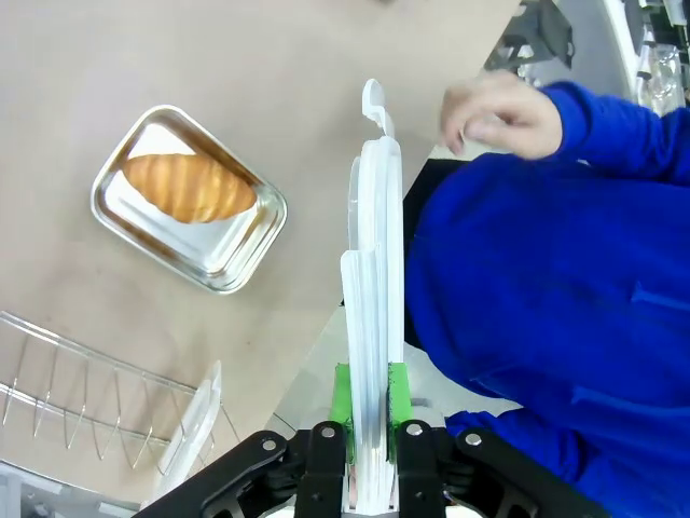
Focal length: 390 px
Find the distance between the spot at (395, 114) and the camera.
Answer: 18.9 in
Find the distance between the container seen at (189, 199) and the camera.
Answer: 13.0 in
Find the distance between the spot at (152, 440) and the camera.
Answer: 16.6 in
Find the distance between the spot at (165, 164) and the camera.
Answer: 12.6 in
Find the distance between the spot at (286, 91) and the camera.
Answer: 16.1 in
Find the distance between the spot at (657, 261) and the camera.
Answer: 11.9 in
